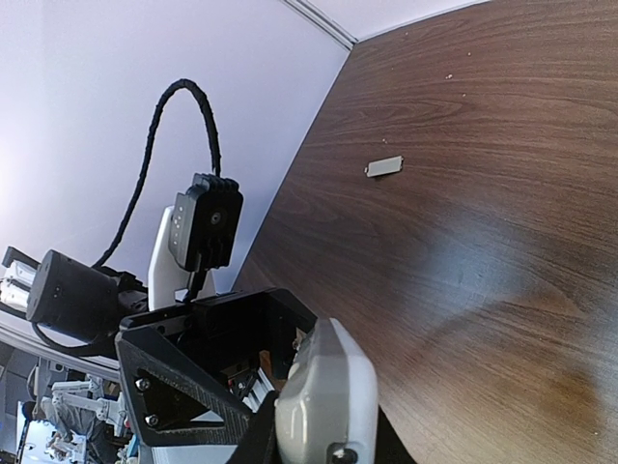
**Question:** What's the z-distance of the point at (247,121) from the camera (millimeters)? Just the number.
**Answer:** 706

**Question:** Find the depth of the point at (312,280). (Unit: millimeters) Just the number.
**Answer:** 486

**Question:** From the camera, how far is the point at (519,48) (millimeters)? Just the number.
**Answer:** 322

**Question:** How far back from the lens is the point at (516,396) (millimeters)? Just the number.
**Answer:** 205

